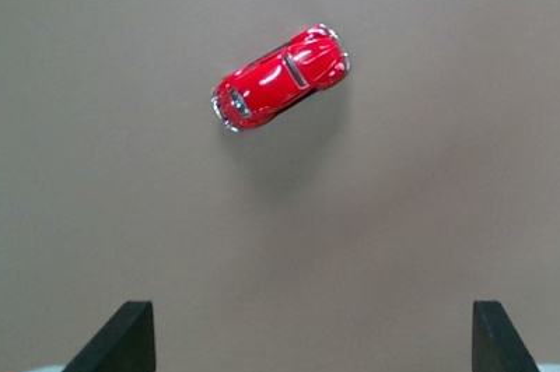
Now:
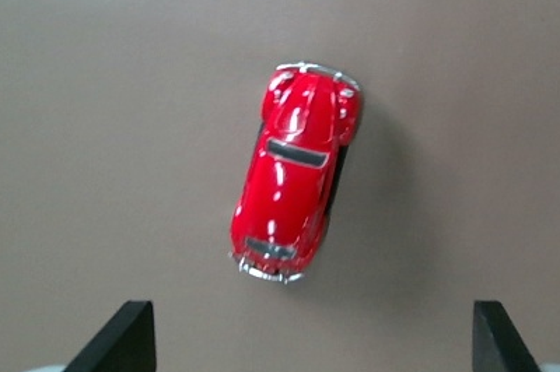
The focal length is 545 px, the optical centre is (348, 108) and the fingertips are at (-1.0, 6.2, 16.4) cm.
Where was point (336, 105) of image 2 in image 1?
[332, 67]
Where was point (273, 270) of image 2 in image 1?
[226, 116]
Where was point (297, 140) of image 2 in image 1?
[299, 65]
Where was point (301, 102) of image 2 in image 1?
[316, 50]
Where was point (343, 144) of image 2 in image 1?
[317, 88]
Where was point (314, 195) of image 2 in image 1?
[282, 99]
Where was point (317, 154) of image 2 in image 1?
[303, 80]
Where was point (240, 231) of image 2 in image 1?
[228, 82]
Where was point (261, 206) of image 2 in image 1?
[250, 80]
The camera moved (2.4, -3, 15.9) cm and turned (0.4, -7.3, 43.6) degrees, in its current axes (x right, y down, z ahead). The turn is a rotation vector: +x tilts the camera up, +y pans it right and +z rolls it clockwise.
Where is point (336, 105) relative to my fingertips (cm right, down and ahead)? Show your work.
Same point in image 1: (332, 67)
Lens distortion: small
Without the rotation = (332, 67) rotated by (-0.4, 7.3, -43.6) degrees = (372, 68)
Shift in y = 68 − 105 = -37 px
Pixels from centre = 68 − 108 = -40 px
Depth = (focal length × move down − pixels from centre × move ahead) / shift = (545 × (-3) − (-40) × 15.9) / (-37) = (-1635 − (-636)) / (-37) = -999 / (-37) = 27.0 cm
Right of the camera = (x − centre x) × depth / focal length = (336 − 348) × 27.0 / 545 = -0.6 cm
Down from the camera = (y − centre y) × depth / focal length = (105 − 108) × 27.0 / 545 = -0.1 cm
Offset = (right, down, depth) − fingertips = (-0.6, -0.1, 27.0) − (-1.0, 6.2, 16.4) = (0.4, -6.3, 10.6) cm
Between the fingers? no
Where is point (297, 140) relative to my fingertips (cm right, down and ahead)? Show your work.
Same point in image 1: (299, 65)
Lens distortion: small
Without the rotation = (299, 65) rotated by (-0.4, 7.3, -43.6) degrees = (347, 89)
Shift in y = 89 − 140 = -51 px
Pixels from centre = 89 − 108 = -19 px
Depth = (focal length × move down − pixels from centre × move ahead) / shift = (545 × (-3) − (-19) × 15.9) / (-51) = (-1635 − (-302.1)) / (-51) = -1332.9 / (-51) = 26.1 cm
Right of the camera = (x − centre x) × depth / focal length = (297 − 348) × 26.1 / 545 = -2.4 cm
Down from the camera = (y − centre y) × depth / focal length = (140 − 108) × 26.1 / 545 = 1.5 cm
Offset = (right, down, depth) − fingertips = (-2.4, 1.5, 26.1) − (-1.0, 6.2, 16.4) = (-1.4, -4.7, 9.7) cm
Between the fingers? no
